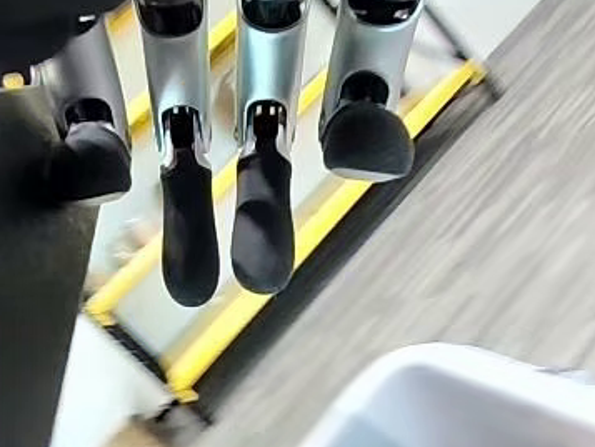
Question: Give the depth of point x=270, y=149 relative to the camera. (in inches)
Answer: Point x=270, y=149 lies at roughly 6 in from the camera.

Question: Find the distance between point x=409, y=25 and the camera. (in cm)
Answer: Point x=409, y=25 sits 11 cm from the camera.

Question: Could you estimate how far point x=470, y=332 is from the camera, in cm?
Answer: In camera coordinates, point x=470, y=332 has a depth of 114 cm.

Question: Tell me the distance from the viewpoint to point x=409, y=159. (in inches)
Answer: The range from the camera to point x=409, y=159 is 5 in.

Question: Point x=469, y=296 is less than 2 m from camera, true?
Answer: Yes.

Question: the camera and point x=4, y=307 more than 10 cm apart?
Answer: No.

